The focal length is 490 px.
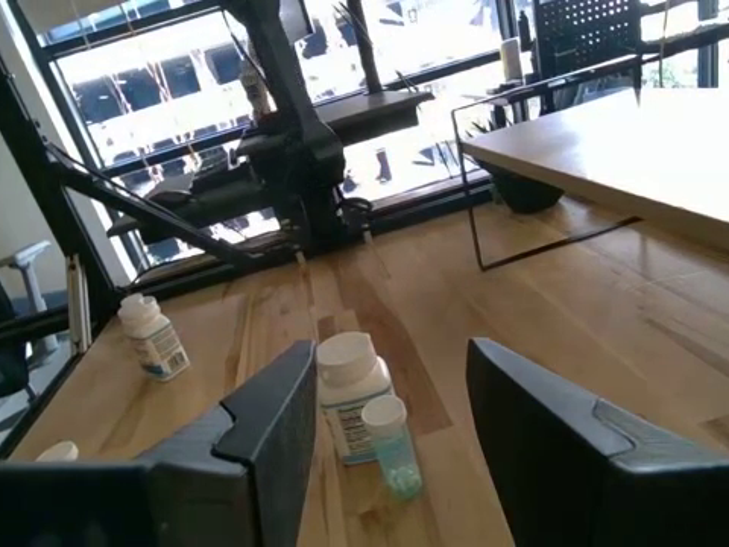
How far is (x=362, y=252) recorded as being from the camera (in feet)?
2.316

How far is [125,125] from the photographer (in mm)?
3173

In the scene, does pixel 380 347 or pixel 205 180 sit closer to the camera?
pixel 380 347

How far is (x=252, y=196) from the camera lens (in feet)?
3.463

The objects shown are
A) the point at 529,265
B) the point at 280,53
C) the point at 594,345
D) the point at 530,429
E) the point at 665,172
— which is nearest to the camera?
the point at 530,429

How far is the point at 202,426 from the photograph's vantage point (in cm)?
6.6

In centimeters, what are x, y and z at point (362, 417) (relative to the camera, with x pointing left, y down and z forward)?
(0.2, 8.5, 29.3)

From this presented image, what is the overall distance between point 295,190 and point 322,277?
0.466ft

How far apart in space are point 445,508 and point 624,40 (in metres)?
2.721

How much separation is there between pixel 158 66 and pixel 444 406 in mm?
3325

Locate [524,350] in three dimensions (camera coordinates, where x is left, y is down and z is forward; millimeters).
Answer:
(-132, 64, 411)

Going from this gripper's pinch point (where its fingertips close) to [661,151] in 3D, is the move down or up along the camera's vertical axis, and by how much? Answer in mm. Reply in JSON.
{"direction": "up", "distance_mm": 96}

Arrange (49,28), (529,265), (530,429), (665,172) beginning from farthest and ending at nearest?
(49,28) → (529,265) → (665,172) → (530,429)

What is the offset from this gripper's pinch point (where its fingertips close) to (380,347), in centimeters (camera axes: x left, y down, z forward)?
(-0.7, 5.1, 36.2)

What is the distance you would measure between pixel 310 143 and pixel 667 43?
2473 mm

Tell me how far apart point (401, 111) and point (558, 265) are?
67.2cm

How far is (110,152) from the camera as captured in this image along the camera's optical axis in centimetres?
322.2

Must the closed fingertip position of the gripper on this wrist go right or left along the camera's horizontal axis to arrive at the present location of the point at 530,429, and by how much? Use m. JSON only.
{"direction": "right", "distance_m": 0.019}

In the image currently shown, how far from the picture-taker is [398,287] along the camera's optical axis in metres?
0.575

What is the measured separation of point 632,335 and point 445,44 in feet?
10.870

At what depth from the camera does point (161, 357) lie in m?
0.507

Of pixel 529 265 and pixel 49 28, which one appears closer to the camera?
pixel 529 265

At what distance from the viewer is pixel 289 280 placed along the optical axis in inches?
27.08

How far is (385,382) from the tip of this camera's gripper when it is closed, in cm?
21.9

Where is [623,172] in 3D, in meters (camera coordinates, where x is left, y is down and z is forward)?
(-0.155, -0.060, 0.298)

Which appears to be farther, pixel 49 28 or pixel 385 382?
pixel 49 28

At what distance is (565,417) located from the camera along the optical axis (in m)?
0.071
